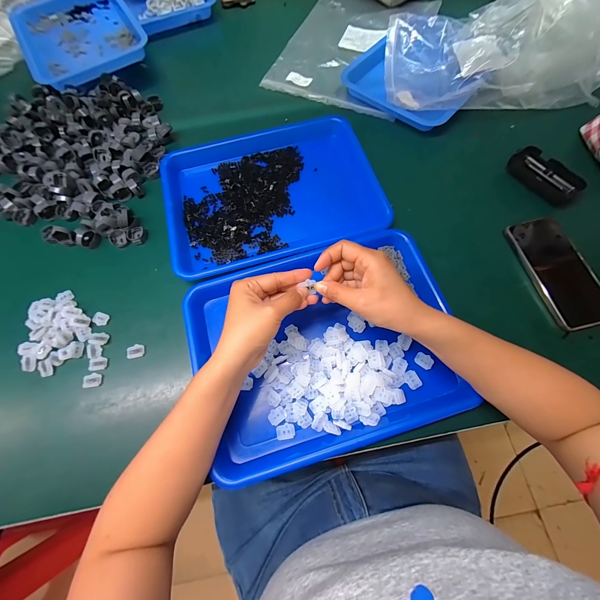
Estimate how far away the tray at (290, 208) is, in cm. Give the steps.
Edges: (166, 225), (375, 173)
Actual size: about 34.6 cm
Apparent size = sqrt((375 - 166)^2 + (225 - 173)^2) = 215 px
Focal length: about 270 px
Depth = focal length * actual size / apparent size = 270 * 34.6 / 215 = 43.5 cm
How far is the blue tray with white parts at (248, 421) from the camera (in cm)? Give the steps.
Edges: (193, 373), (442, 293)
Actual size: about 33.8 cm
Apparent size = sqrt((442 - 193)^2 + (373 - 293)^2) = 262 px
Depth = focal length * actual size / apparent size = 270 * 33.8 / 262 = 34.8 cm
